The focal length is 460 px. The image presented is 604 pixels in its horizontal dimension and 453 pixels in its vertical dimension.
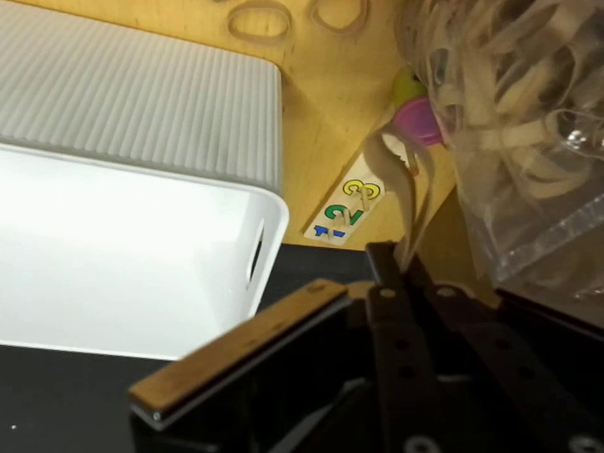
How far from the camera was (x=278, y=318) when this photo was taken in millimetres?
112

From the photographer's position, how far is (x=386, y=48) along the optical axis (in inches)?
14.67

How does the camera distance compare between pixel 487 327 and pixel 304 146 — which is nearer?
pixel 487 327

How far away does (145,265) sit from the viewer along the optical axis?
546mm

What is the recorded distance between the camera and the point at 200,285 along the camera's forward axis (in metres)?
0.55

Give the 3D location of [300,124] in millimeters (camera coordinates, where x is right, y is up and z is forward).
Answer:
(-1, 96, 435)

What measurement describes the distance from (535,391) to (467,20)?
0.20 metres

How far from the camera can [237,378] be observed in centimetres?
9.2

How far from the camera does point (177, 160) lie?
28.4 centimetres

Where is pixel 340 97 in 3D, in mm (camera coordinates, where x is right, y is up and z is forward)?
(34, 115, 411)

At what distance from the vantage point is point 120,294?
51.4 centimetres

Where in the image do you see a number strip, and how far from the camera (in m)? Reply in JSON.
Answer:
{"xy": [353, 217], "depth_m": 0.530}

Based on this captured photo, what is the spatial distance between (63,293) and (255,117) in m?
0.32

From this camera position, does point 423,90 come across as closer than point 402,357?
No

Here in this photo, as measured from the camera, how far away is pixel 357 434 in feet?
0.26

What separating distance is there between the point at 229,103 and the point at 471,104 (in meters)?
0.18

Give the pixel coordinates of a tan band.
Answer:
(410, 229)

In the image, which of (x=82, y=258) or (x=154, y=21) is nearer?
(x=154, y=21)

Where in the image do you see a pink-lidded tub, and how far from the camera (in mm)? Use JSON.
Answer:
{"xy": [417, 119], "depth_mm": 356}

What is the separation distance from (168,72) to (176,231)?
0.26m
